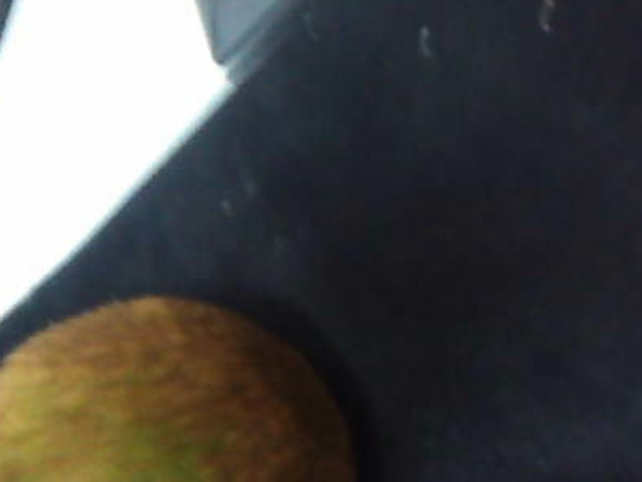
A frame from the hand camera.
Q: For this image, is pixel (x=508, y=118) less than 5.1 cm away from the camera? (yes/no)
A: no
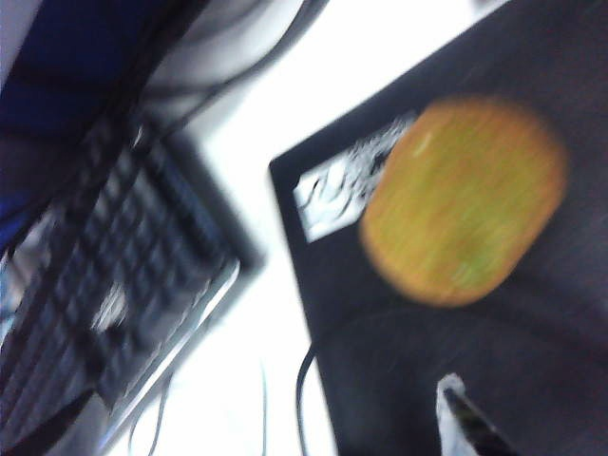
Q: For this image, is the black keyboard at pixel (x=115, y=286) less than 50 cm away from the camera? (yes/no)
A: yes
